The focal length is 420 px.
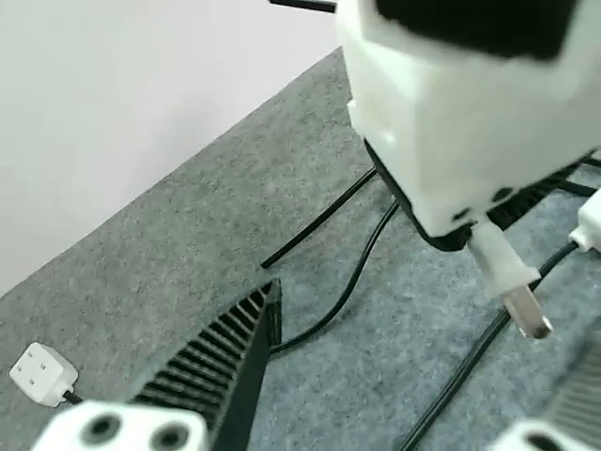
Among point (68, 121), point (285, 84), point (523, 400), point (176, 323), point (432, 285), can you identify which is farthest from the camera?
point (285, 84)

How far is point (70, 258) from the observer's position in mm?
406

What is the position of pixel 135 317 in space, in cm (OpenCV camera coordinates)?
(-12.2, 6.8, 31.6)

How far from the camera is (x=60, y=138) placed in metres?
0.36

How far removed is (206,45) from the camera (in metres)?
0.37

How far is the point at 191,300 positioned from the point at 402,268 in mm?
151

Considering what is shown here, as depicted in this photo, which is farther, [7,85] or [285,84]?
[285,84]

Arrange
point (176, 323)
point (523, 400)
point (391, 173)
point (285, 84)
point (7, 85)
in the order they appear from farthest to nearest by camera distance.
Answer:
point (285, 84) → point (7, 85) → point (176, 323) → point (523, 400) → point (391, 173)

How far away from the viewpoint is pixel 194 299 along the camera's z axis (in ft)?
0.98

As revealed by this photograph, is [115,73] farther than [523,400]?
Yes

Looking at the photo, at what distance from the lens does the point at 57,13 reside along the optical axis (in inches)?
12.40

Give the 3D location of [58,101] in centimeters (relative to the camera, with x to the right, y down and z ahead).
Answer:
(-19.8, -10.2, 34.9)

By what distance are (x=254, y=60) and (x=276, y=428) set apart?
0.31 m

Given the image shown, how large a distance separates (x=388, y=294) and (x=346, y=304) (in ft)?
0.08

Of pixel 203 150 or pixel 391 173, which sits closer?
pixel 391 173

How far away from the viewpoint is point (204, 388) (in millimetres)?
87

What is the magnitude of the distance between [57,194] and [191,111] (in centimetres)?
14.4

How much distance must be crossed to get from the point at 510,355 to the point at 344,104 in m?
0.24

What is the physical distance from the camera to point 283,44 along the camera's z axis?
396 mm

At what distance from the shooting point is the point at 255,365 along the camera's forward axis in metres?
0.11

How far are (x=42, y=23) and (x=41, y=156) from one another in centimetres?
11.0

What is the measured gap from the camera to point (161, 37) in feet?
1.16

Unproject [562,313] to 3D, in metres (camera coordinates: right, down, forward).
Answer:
(0.118, 0.039, 0.191)
